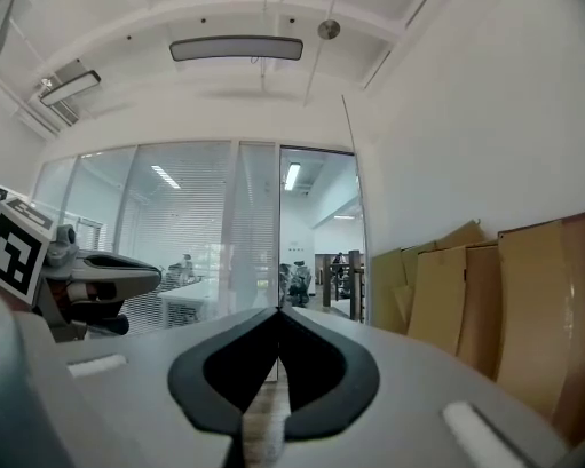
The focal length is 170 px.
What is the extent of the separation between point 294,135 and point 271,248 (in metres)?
1.162

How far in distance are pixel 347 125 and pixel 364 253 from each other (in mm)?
1458

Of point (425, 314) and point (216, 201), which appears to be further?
point (216, 201)

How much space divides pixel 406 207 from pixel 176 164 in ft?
7.002

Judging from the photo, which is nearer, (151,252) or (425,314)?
(425,314)

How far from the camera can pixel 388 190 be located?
1.592 meters

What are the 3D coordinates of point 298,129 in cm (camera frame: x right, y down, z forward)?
(6.9, -108.7, 162.7)

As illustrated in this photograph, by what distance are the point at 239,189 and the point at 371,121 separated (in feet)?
6.028

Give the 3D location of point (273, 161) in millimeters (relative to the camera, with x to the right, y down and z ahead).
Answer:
(-181, -681, 1540)

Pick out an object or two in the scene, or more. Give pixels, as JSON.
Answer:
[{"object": "long light panel", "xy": [237, 49]}]

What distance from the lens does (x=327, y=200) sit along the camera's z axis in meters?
3.560

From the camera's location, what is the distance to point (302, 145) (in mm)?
1608

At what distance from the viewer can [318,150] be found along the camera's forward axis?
165.1 centimetres

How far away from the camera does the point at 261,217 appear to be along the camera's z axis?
4.763 feet

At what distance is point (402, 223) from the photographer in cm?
140.5

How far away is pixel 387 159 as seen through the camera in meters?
1.599

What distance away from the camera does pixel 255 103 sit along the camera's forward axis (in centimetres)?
158.3
